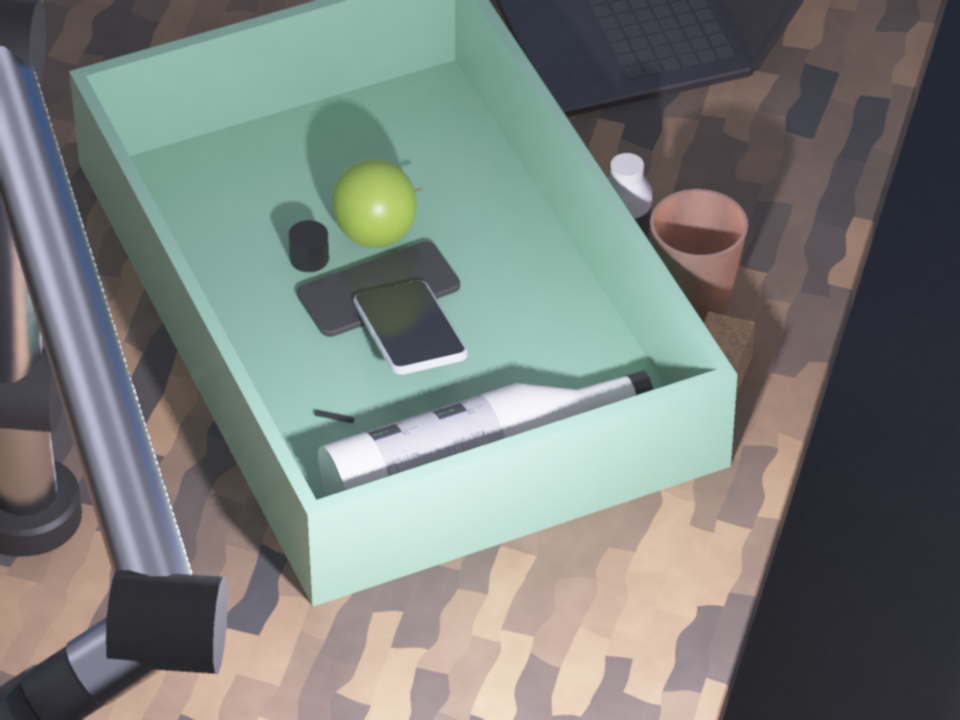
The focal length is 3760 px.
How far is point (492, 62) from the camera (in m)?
3.598
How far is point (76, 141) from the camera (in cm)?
363.3
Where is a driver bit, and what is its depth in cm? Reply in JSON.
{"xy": [334, 416], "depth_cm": 337.5}
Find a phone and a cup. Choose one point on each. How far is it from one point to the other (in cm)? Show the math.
Phone: pixel (372, 275), depth: about 349.2 cm
Cup: pixel (700, 245), depth: about 346.7 cm
Offset across the image: about 30.4 cm
Depth offset = 349.2 - 346.7 = 2.5 cm
Straight-line distance = sqrt(offset across the image^2 + depth offset^2) = sqrt(30.4^2 + 2.5^2) = 30.5 cm
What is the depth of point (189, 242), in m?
3.534
